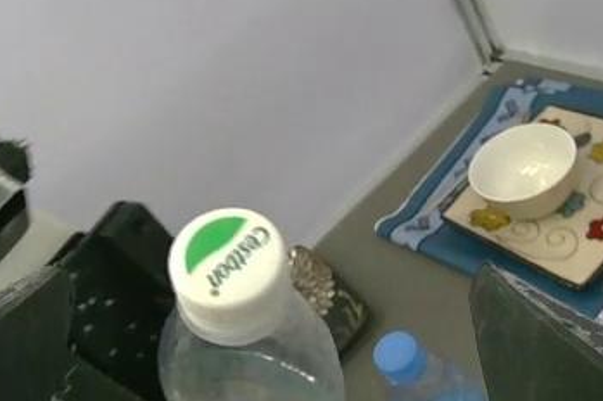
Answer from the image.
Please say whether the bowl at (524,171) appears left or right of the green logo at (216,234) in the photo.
Right.
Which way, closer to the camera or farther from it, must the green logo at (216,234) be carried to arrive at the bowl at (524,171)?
Farther.
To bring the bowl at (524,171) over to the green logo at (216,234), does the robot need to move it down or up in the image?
Down.
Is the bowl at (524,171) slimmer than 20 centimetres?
Yes.
